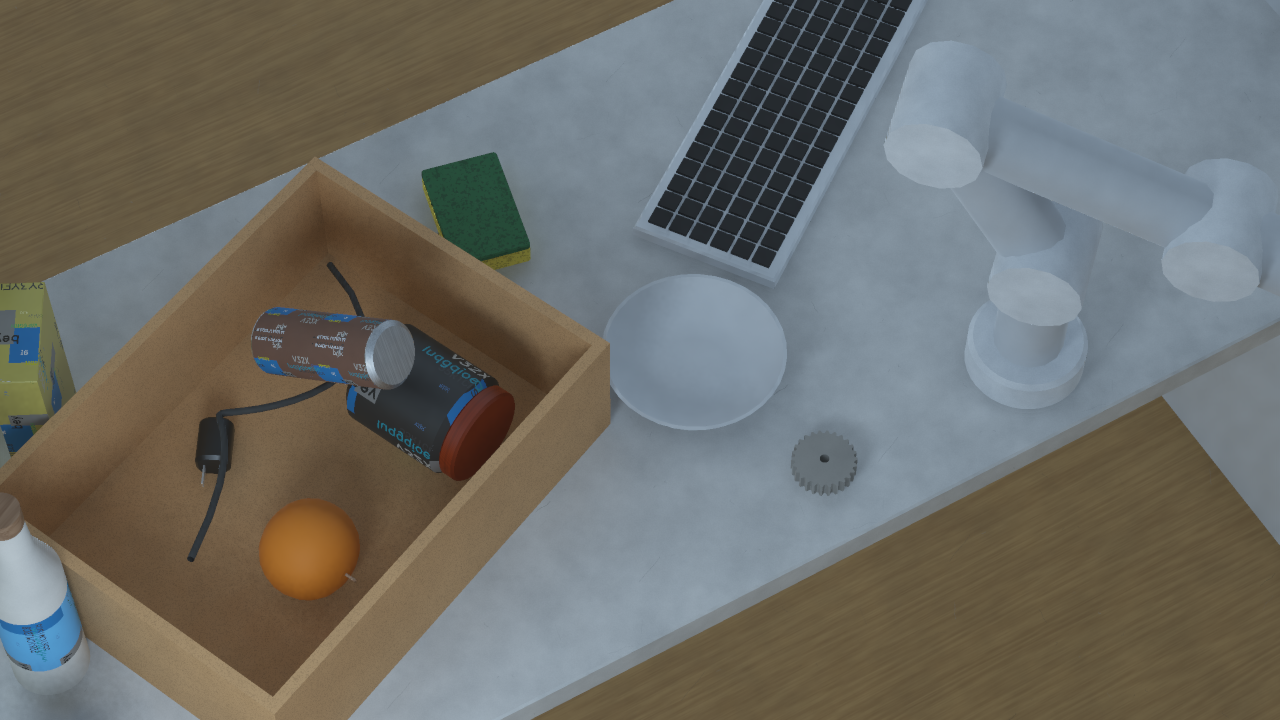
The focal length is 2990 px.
Q: camera to the gear at (x=824, y=463) distance pls
Measure in m. Tell me briefly.
A: About 2.39 metres from the camera.
Q: The jar at (x=438, y=410) — depth? Measure in m. Answer in a sentence.
A: Its depth is about 2.31 metres.
Q: Give me the range from the camera to the can at (x=333, y=347). Measure in m. Tell me briefly.
A: Around 2.26 metres.
Q: Say how far the jar at (x=438, y=410) is from the gear at (x=824, y=463). Measure in m. Tell me briefly.
A: Just about 0.32 metres.
Q: Which is the far one, the point at (x=317, y=514) or the point at (x=966, y=552)? Tell me briefly.
A: The point at (x=966, y=552).
Q: From where the camera stands, is the point at (x=1097, y=558) or the point at (x=233, y=557) closer? Answer in a sentence.
A: The point at (x=233, y=557) is closest.
Q: What's the z-distance of the point at (x=29, y=716) from the camera? Measure in m. Tell me briefly.
A: About 2.28 metres.
